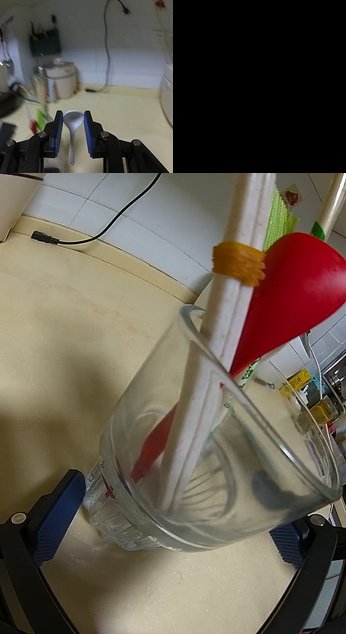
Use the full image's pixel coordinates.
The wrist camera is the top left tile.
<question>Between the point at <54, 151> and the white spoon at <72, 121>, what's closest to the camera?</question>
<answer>point at <54, 151></answer>
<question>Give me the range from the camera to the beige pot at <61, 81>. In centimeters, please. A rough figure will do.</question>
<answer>56</answer>
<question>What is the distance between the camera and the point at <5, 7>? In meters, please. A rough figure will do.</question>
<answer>0.44</answer>
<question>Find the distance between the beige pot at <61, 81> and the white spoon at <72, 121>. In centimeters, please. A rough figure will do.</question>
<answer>46</answer>
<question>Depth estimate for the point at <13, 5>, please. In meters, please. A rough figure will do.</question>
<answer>0.47</answer>
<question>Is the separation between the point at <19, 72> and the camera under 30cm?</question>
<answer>nope</answer>
